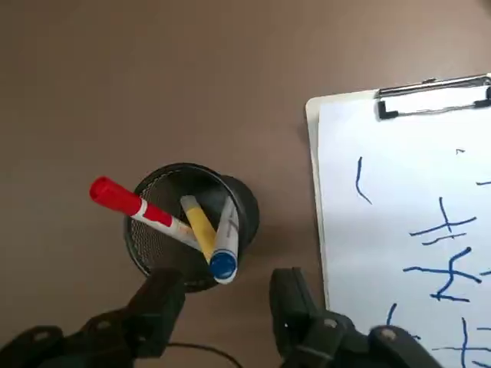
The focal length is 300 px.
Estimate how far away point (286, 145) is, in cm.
28.9
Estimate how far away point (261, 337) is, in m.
0.292
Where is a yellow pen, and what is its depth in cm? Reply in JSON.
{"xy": [205, 233], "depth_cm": 22.5}
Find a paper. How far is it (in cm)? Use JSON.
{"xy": [406, 180], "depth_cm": 26.7}
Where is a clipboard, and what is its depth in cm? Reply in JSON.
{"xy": [479, 82], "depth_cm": 25.7}
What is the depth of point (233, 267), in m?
0.174
